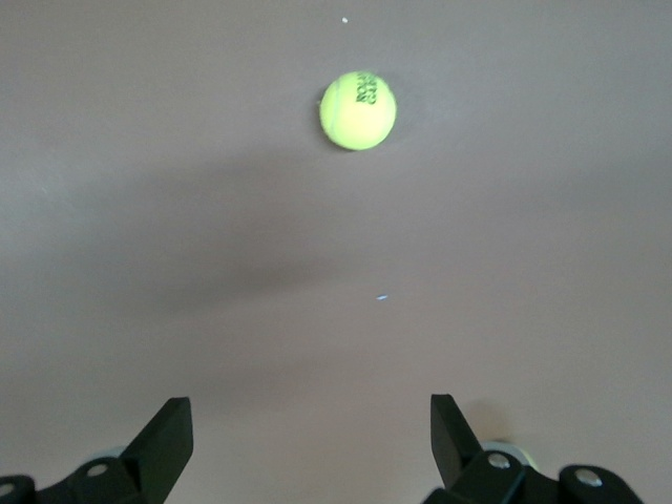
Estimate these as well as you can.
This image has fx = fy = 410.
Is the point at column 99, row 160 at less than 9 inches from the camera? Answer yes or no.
no
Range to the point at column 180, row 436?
5.4 inches
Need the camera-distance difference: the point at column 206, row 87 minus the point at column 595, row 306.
-3.5 inches
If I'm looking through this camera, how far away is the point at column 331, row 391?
19.2 inches
